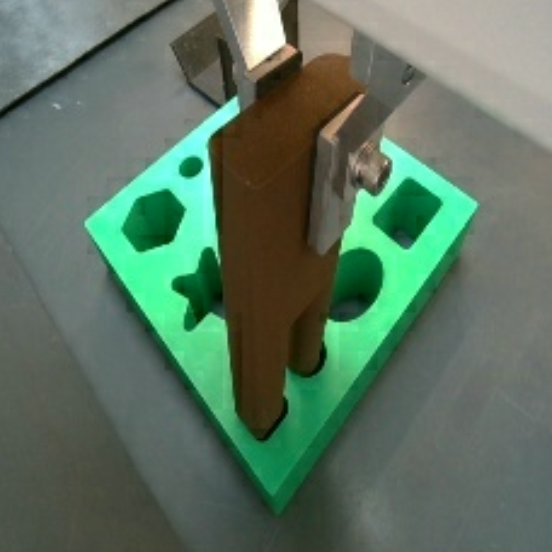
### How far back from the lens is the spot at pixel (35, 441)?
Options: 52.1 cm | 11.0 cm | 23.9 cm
23.9 cm

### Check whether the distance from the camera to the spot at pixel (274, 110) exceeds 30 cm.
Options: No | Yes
No

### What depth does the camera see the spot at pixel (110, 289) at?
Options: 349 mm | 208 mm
349 mm

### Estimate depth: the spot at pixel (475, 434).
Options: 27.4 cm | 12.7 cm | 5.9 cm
27.4 cm

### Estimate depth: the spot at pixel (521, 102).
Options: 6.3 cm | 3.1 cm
6.3 cm

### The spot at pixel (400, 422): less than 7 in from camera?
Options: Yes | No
No

